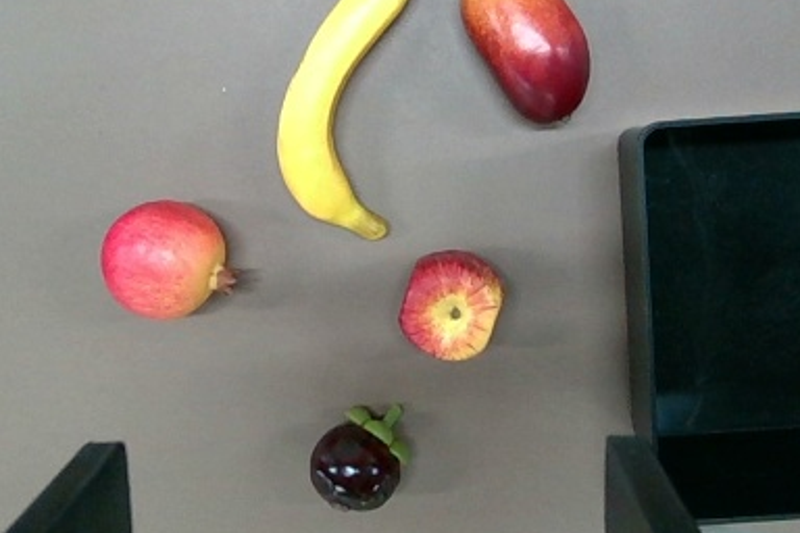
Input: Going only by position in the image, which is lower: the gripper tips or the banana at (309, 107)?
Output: the gripper tips
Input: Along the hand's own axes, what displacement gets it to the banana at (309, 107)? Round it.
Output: 6 centimeters to the left; 6 centimeters up; 36 centimeters forward
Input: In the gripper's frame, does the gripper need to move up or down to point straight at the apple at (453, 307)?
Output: down
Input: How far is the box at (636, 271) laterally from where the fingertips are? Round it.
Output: 14 centimeters to the right
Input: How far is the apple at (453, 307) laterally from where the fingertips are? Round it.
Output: 3 centimeters to the right
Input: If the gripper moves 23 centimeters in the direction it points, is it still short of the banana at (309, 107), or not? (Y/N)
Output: Y
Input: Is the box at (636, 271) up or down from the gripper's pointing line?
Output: down
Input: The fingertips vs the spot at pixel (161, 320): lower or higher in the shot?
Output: lower
